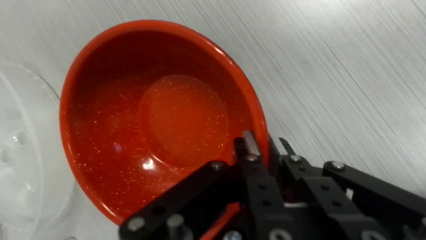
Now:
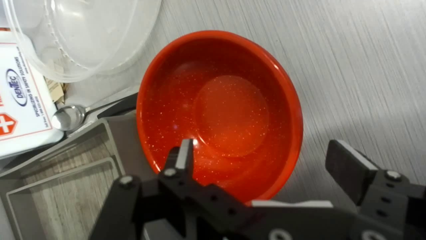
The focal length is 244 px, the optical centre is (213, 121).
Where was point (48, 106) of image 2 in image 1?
out of view
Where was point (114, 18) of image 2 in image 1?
[34, 174]
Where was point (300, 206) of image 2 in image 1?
on the gripper
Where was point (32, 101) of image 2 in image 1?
out of view
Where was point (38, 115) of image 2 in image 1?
out of view
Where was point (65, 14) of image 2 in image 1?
out of view
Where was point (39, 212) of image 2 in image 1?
out of view
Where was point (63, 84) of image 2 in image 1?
out of view
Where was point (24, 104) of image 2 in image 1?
out of view
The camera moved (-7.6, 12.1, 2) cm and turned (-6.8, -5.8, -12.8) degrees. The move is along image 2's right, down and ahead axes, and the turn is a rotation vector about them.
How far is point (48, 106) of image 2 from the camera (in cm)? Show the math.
In image 1: out of view, so can't triangulate
Estimated depth ≈ 42.1 cm
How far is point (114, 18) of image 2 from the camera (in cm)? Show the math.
In image 1: (34, 174)
Lens distortion: small
Corrected for the turn = (34, 174) rotated by (6.8, 5.8, 12.8) degrees = (67, 107)
Parallax in y = 107 - 18 = 89 px
Pixels from centre = 107 - 121 = -14 px
Depth = (focal length * move down - pixels from centre * move ahead) / parallax = (244 * 12.1 - (-14) * 2) / 89 = (2952.4 - (-28)) / 89 = 2980.4 / 89 = 33.5 cm
